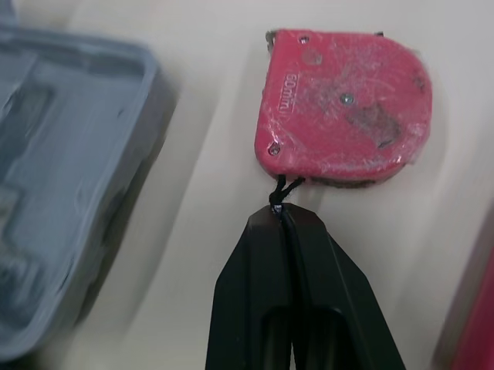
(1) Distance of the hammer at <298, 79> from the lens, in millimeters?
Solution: Not in the image.
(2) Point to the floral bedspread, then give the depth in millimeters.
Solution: Floral bedspread not visible.
